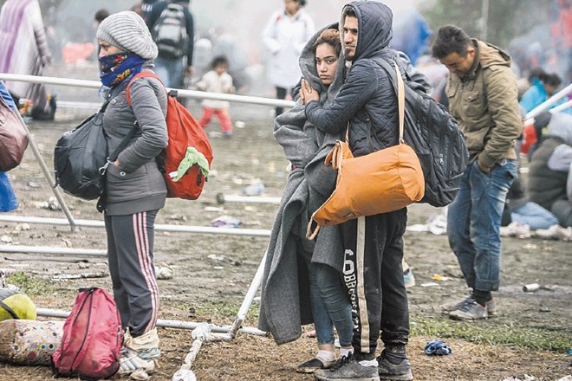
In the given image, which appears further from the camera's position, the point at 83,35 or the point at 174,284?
the point at 83,35

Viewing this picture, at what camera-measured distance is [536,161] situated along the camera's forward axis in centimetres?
2133

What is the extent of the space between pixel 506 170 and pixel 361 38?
4.32 meters

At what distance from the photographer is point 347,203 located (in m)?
9.30

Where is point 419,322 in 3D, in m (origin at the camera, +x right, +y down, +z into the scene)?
(0.90, 0.89, 13.36)

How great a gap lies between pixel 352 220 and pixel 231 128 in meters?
23.6

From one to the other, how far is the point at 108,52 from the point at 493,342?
373cm

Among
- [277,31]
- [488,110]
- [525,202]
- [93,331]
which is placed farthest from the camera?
[277,31]

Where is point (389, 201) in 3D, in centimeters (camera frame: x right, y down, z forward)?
(49, 5, 933)

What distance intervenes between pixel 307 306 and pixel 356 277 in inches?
35.9

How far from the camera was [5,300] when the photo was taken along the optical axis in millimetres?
10969

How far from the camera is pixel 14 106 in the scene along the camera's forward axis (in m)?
12.2

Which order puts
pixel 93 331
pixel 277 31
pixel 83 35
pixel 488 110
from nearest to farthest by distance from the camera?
pixel 93 331, pixel 488 110, pixel 277 31, pixel 83 35

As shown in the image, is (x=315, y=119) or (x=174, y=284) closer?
(x=315, y=119)

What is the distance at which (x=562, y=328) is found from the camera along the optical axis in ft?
44.9

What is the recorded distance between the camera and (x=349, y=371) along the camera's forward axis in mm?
10117

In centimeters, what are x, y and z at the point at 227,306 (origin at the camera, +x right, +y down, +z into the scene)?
(-40, 79, 1348)

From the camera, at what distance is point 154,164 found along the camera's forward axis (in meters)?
10.2

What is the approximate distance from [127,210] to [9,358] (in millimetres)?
983

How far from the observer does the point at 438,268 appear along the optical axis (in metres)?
17.1

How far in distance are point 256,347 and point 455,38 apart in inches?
112

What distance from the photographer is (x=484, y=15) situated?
45.6 m

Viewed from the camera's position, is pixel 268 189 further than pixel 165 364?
Yes
